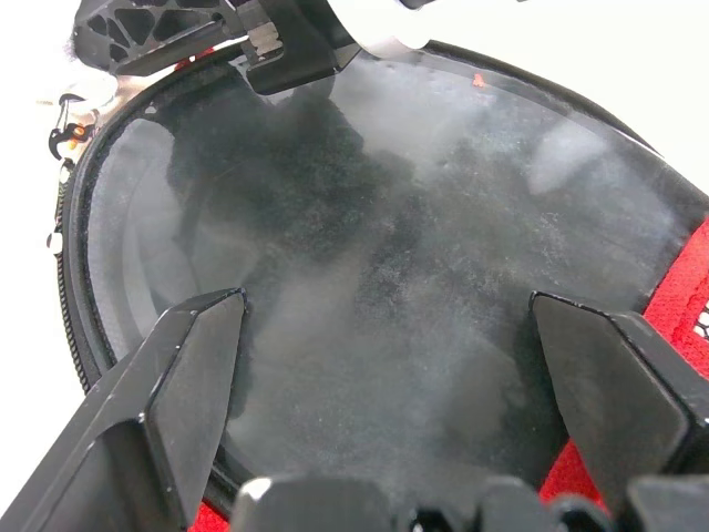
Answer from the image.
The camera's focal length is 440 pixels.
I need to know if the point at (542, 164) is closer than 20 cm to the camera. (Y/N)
Y

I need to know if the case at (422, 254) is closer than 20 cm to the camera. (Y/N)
Y

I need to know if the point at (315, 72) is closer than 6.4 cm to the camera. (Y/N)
N

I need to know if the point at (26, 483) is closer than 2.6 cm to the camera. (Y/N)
N

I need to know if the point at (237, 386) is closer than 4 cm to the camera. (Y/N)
N

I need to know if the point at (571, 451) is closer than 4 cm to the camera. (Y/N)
N

